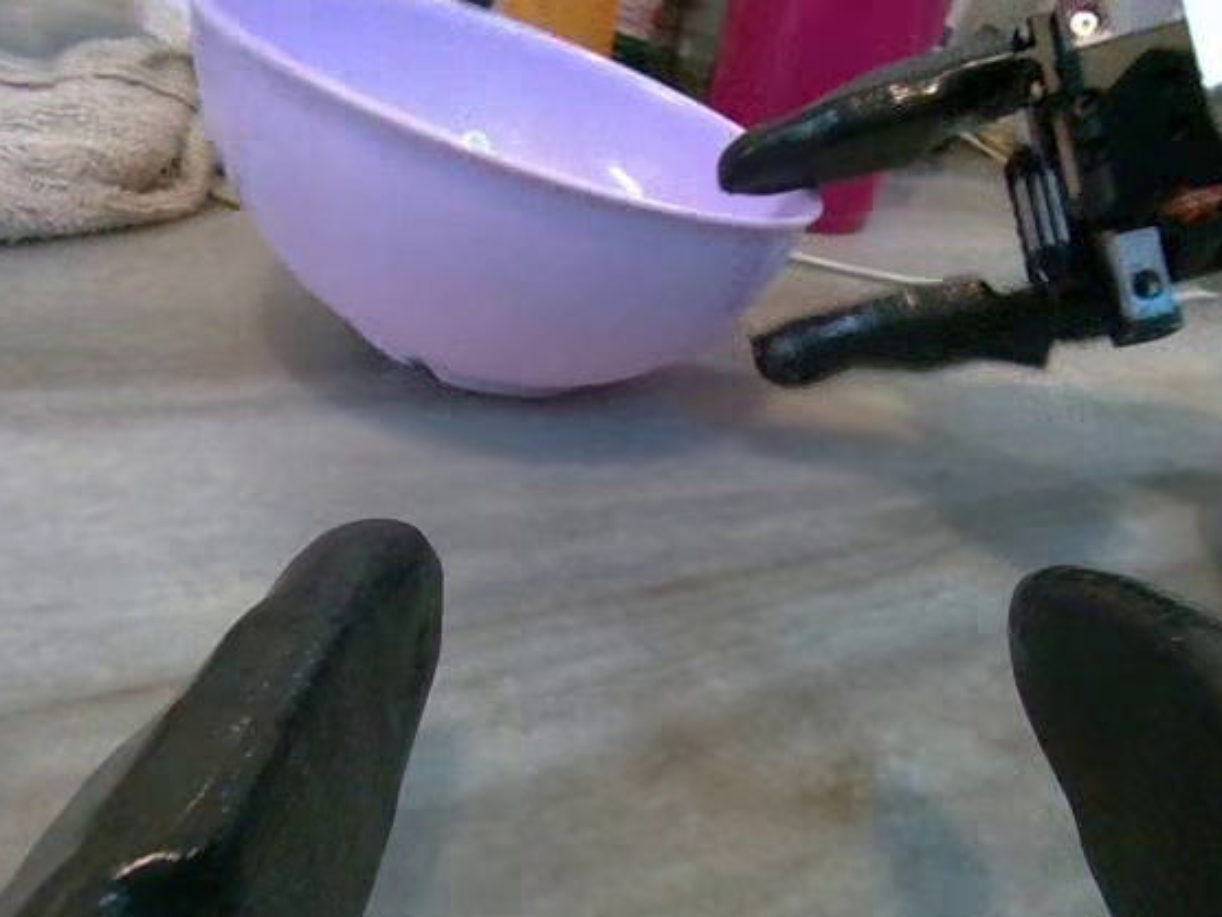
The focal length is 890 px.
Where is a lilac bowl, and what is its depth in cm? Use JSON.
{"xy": [489, 192], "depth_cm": 14.6}
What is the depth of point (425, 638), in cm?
9.6
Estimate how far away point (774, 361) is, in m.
0.211
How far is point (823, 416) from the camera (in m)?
0.248
